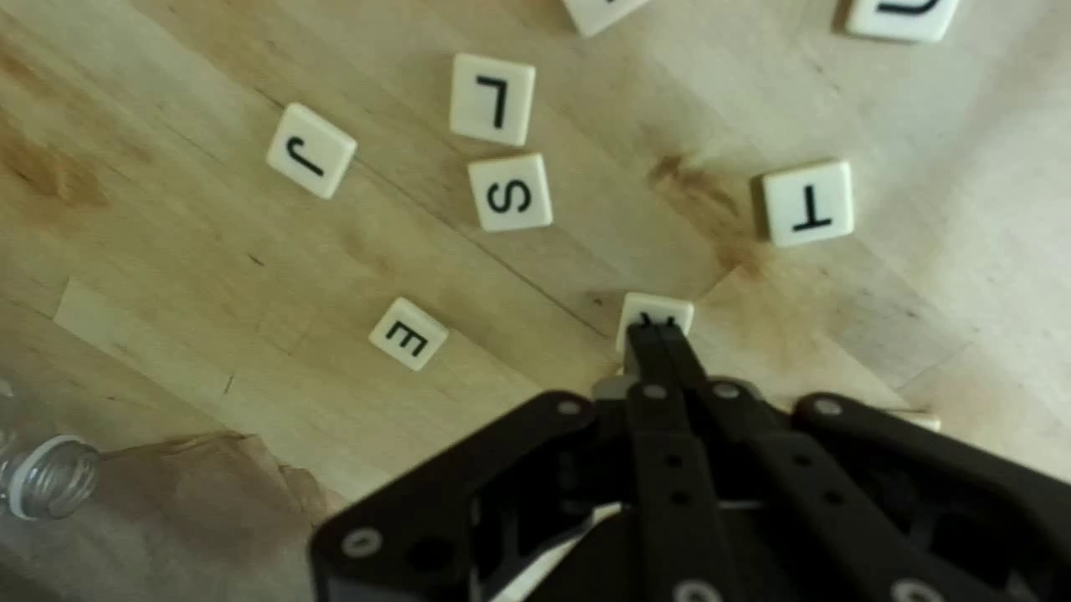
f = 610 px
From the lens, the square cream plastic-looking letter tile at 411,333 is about 18 cm away.
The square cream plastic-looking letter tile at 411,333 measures 2 cm across.
